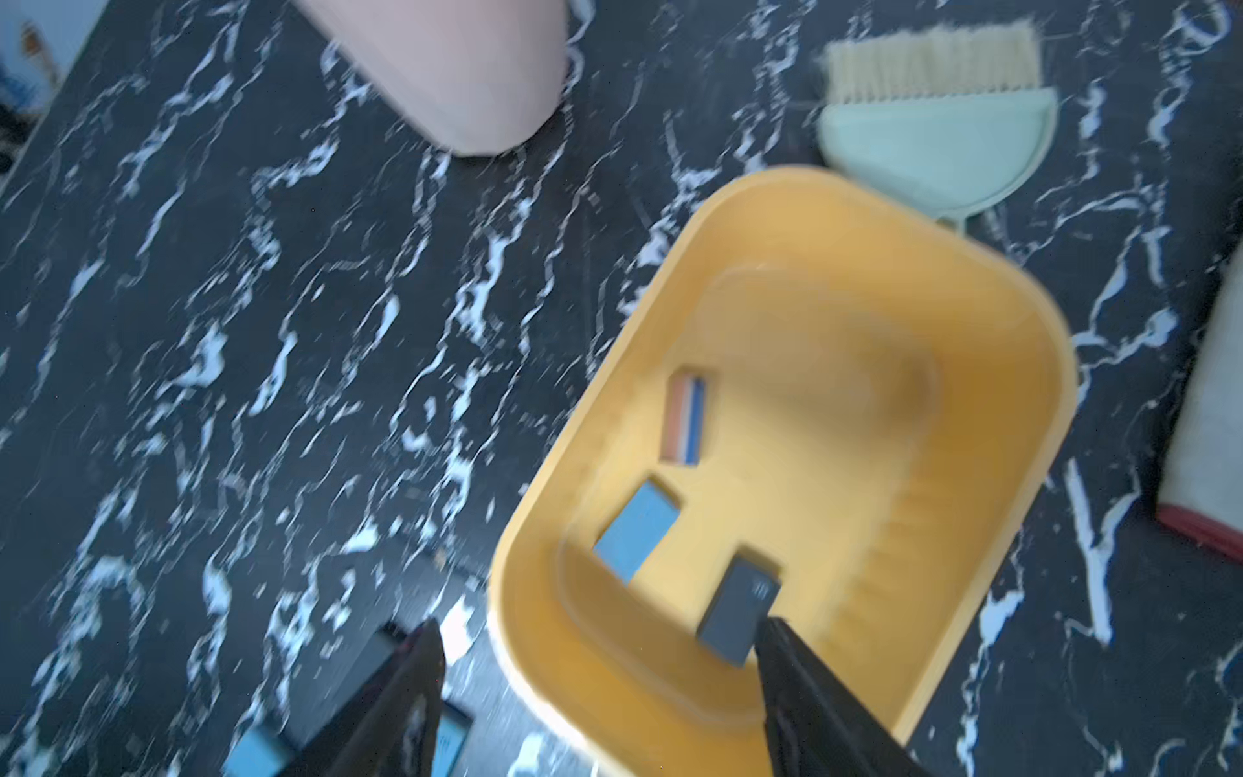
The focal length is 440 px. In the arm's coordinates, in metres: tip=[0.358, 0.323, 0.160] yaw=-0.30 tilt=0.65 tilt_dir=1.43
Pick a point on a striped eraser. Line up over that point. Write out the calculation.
Striped eraser: pixel (688, 390)
Where the gripper would land: (635, 546)
Offset right in the image ≈ 0.028 m
Offset up in the image ≈ 0.076 m
Image right, in the arm's axes = (cos(yaw), sin(yaw)) = (cos(-0.30), sin(-0.30)) = (0.955, -0.296)
Image up, in the arm's axes = (-sin(yaw), cos(yaw)) = (0.296, 0.955)
Move = offset right · image right + offset up · image up = 0.028 · (0.955, -0.296) + 0.076 · (0.296, 0.955) = (0.049, 0.064) m
Target = tip + move = (0.358, 0.323) + (0.049, 0.064) = (0.407, 0.387) m
Distance to move = √(0.049² + 0.064²) = 0.081 m
Lined up to begin with (within 0.02 m)? 0.081 ≥ 0.02, so no
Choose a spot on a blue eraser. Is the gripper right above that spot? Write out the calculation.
Blue eraser: pixel (636, 532)
Where the gripper would land: (635, 546)
Offset right in the image ≈ 0.001 m
Offset up in the image ≈ 0.007 m
Image right, in the arm's axes = (cos(yaw), sin(yaw)) = (cos(-0.30), sin(-0.30)) = (0.955, -0.296)
Image up, in the arm's axes = (-sin(yaw), cos(yaw)) = (0.296, 0.955)
Move = offset right · image right + offset up · image up = 0.001 · (0.955, -0.296) + 0.007 · (0.296, 0.955) = (0.003, 0.006) m
Target = tip + move = (0.358, 0.323) + (0.003, 0.006) = (0.361, 0.329) m
Distance to move = √(0.003² + 0.006²) = 0.007 m
Lined up (within 0.02 m)? 0.007 < 0.02, so yes
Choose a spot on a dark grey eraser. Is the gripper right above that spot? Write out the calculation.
Dark grey eraser: pixel (748, 589)
Where the gripper would land: (635, 546)
Offset right in the image ≈ 0.057 m
Offset up in the image ≈ -0.018 m
Image right, in the arm's axes = (cos(yaw), sin(yaw)) = (cos(-0.30), sin(-0.30)) = (0.955, -0.296)
Image up, in the arm's axes = (-sin(yaw), cos(yaw)) = (0.296, 0.955)
Move = offset right · image right + offset up · image up = 0.057 · (0.955, -0.296) + (-0.018) · (0.296, 0.955) = (0.049, -0.034) m
Target = tip + move = (0.358, 0.323) + (0.049, -0.034) = (0.407, 0.289) m
Distance to move = √(0.049² + (-0.034)²) = 0.060 m
Lined up (within 0.02 m)? 0.060 ≥ 0.02, so no
